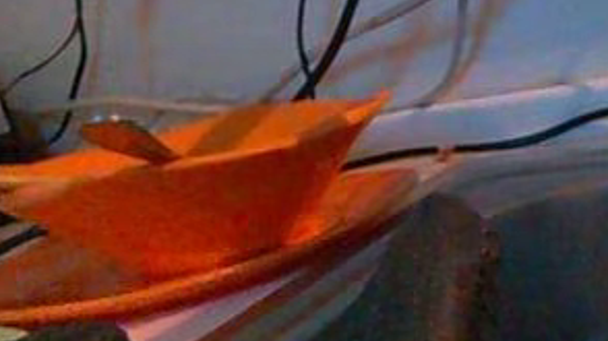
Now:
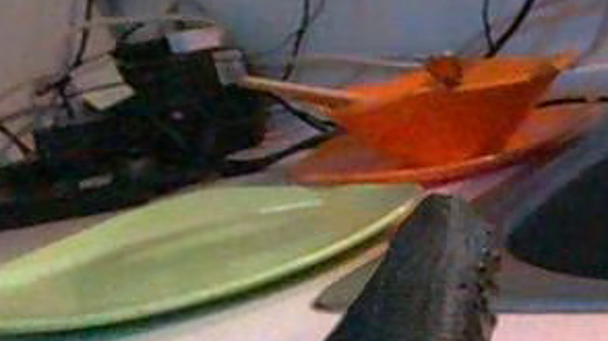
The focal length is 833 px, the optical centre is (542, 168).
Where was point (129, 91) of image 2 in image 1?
out of view
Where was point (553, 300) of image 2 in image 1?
out of view
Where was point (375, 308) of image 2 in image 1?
on the gripper
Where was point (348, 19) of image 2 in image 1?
[136, 50]
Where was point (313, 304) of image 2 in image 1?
out of view
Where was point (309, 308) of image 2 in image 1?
out of view
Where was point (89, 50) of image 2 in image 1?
out of view
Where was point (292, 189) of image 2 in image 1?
out of view
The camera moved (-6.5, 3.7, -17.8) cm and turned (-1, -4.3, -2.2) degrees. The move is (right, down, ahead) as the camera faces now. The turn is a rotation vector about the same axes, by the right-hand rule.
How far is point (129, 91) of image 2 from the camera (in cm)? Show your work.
Match in image 1: out of view, so can't triangulate
Estimated depth ≈ 82.2 cm
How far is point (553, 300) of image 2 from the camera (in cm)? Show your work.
Match in image 1: out of view, so can't triangulate
Estimated depth ≈ 30.6 cm
